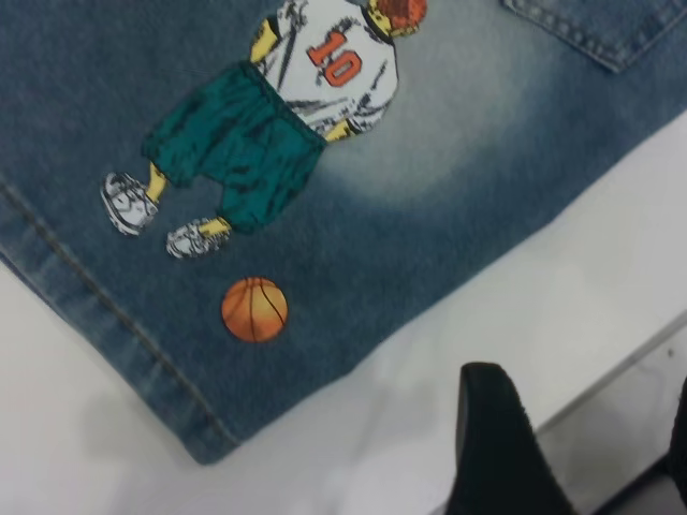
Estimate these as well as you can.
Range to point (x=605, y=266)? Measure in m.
About 0.331m.
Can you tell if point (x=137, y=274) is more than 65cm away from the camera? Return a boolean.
False
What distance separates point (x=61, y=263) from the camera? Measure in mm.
About 268mm.
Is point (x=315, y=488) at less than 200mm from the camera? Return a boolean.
False
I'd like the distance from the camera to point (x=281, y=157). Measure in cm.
About 28.2cm.
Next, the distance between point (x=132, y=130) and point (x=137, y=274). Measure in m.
About 0.059m.
